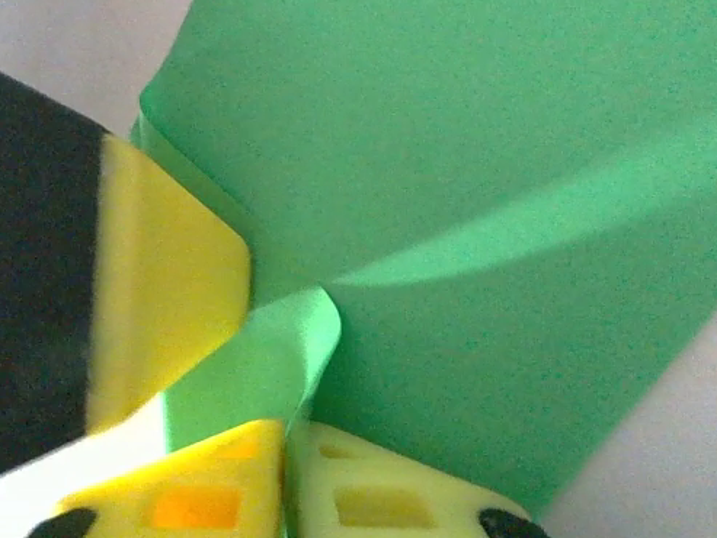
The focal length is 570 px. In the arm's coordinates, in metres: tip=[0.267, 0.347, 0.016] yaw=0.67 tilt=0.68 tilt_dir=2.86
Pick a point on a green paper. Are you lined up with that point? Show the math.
Green paper: at (467, 105)
Where the gripper would land, going straight down: (298, 444)
Error right in the picture ~ 0.029 m
Error up in the picture ~ 0.054 m
Picture right, in the arm's axes = (cos(yaw), sin(yaw)) = (cos(0.67), sin(0.67)) = (0.784, 0.621)
Picture up, in the arm's axes = (-sin(yaw), cos(yaw)) = (-0.621, 0.784)
Move = error right * picture right + error up * picture up = 0.029 * (0.784, 0.621) + 0.054 * (-0.621, 0.784) = (-0.011, 0.060) m
New position = tip + move = (0.267, 0.347) + (-0.011, 0.060) = (0.256, 0.407) m
Length of the move = sqrt((-0.011)**2 + 0.060**2) = 0.061 m
Lined up (within 0.02 m)? 0.061 >= 0.02, so no
